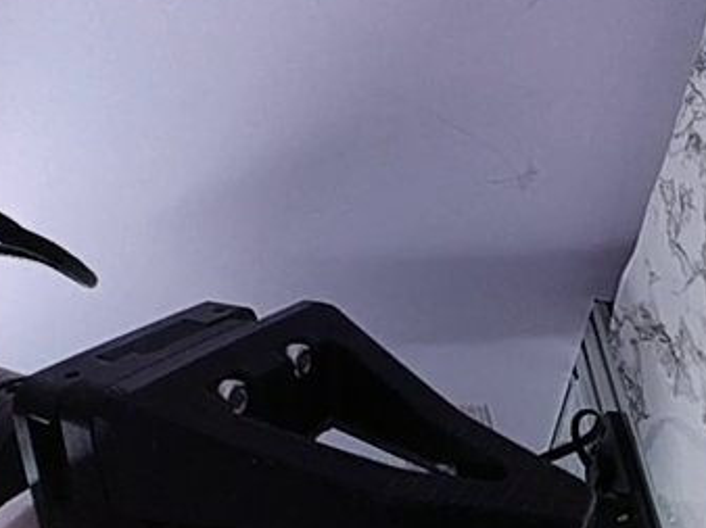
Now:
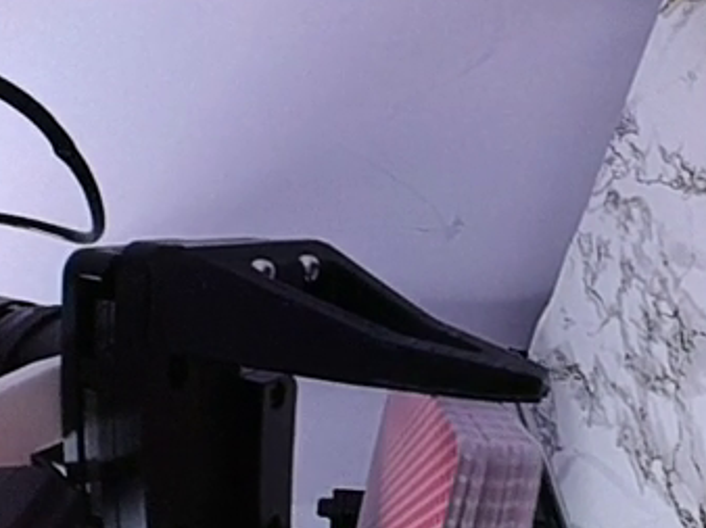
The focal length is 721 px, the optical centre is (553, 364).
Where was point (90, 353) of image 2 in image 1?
moved
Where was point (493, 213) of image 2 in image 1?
[569, 159]
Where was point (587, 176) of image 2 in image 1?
[669, 114]
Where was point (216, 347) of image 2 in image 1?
moved
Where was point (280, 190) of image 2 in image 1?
[338, 150]
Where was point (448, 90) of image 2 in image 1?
[507, 32]
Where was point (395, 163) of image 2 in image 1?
[458, 113]
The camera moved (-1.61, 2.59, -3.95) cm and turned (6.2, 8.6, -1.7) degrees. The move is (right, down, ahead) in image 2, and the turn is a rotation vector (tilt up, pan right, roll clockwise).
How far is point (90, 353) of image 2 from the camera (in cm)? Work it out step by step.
In image 1: it moved, so can't triangulate
Estimated depth ≈ 13.0 cm
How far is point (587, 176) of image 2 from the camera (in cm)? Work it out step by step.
In image 1: (669, 114)
Lens distortion: too large to triangulate
Estimated depth ≈ 57.0 cm
